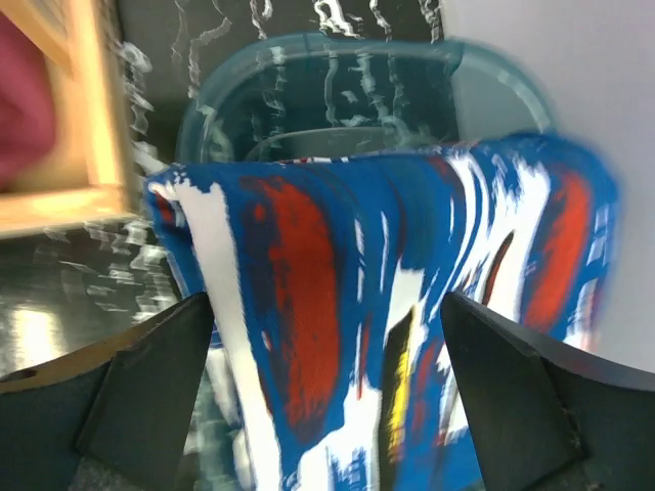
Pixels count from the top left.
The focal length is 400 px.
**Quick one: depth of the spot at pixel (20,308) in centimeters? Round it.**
27 cm

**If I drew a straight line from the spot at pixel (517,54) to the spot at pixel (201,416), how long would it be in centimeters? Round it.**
36 cm

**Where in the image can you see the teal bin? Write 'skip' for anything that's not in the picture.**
(337,52)

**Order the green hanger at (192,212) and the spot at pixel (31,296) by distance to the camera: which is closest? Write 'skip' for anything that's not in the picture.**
skip

